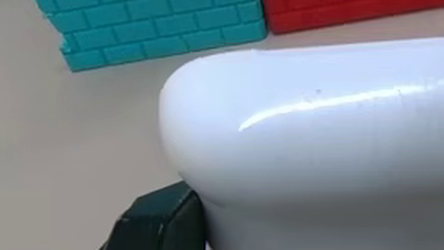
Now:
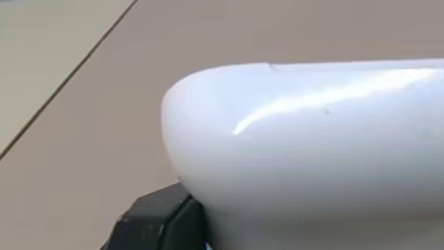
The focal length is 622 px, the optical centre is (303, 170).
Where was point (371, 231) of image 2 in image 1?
moved
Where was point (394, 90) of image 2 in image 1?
moved
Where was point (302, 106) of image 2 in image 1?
moved
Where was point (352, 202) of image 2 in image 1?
moved
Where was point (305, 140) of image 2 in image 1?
moved
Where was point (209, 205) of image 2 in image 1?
on the gripper
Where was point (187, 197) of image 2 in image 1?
on the gripper
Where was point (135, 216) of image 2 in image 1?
on the gripper
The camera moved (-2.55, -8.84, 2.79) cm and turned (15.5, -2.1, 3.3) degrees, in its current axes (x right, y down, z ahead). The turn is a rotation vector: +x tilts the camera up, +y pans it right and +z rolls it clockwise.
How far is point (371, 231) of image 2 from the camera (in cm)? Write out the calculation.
In image 1: it moved, so can't triangulate
Depth ≈ 8.6 cm
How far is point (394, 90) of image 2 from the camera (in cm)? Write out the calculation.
In image 1: it moved, so can't triangulate
Depth ≈ 7.3 cm
